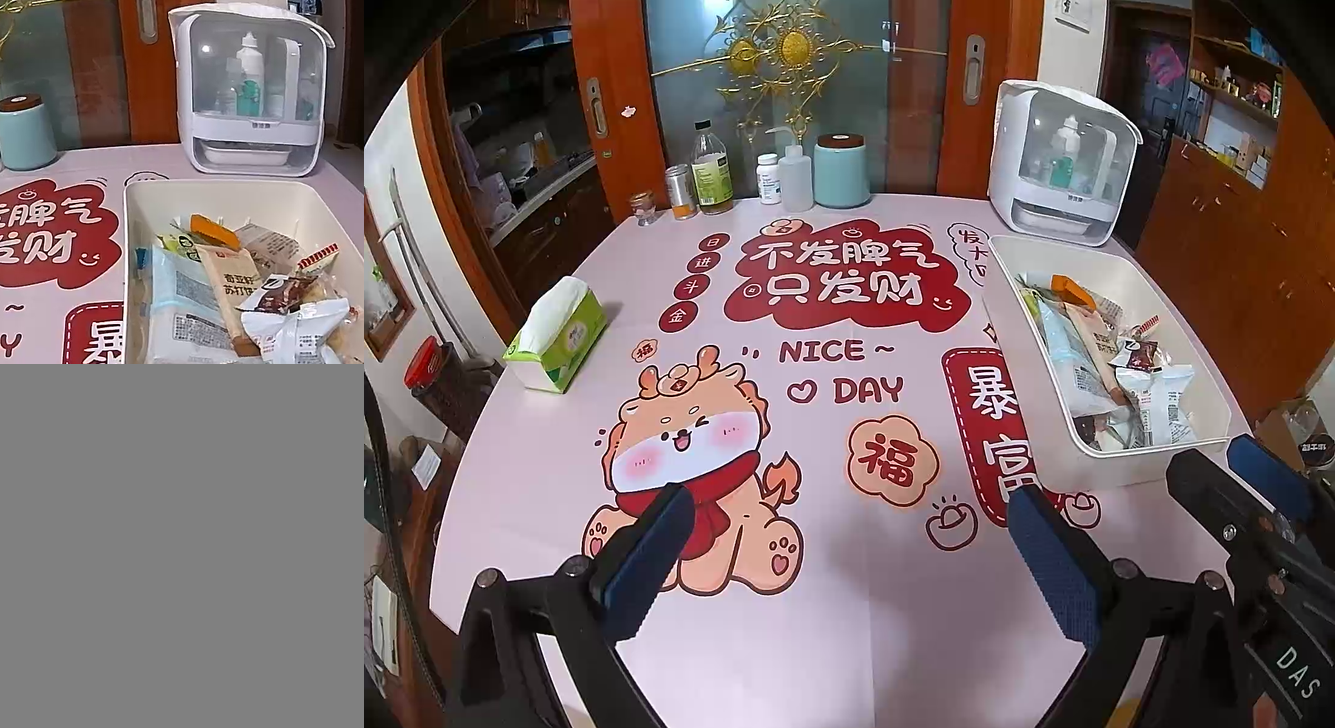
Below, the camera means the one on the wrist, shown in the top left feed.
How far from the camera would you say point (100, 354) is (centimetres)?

Looks like 35.0 centimetres.

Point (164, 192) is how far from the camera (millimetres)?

Point (164, 192) sits about 497 millimetres away.

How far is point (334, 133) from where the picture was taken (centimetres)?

Around 344.5 centimetres.

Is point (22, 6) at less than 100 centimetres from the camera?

yes

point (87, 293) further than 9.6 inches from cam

yes

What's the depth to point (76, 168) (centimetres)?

Roughly 73.8 centimetres.

